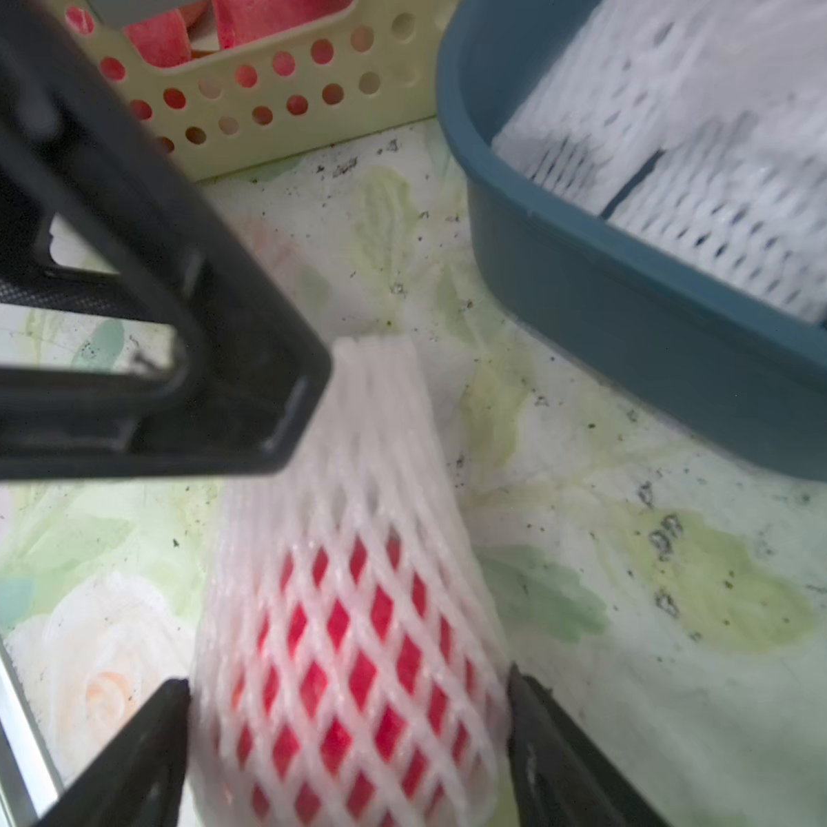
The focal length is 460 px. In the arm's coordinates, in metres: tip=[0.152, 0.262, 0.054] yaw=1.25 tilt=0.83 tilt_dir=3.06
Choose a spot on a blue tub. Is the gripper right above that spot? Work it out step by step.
Blue tub: pixel (772, 386)
Going straight down, the gripper lands at: (352, 696)
Error right in the image ~ 0.087 m
Error up in the image ~ 0.056 m
Image right, in the arm's axes = (cos(yaw), sin(yaw)) = (cos(1.25), sin(1.25)) = (0.315, 0.949)
Image up, in the arm's axes = (-sin(yaw), cos(yaw)) = (-0.949, 0.315)
Move = error right * image right + error up * image up = 0.087 * (0.315, 0.949) + 0.056 * (-0.949, 0.315) = (-0.026, 0.100) m
Target = tip + move = (0.152, 0.262) + (-0.026, 0.100) = (0.126, 0.362) m
Length of the move = sqrt((-0.026)**2 + 0.100**2) = 0.103 m
Lined up (within 0.02 m)? 0.103 >= 0.02, so no
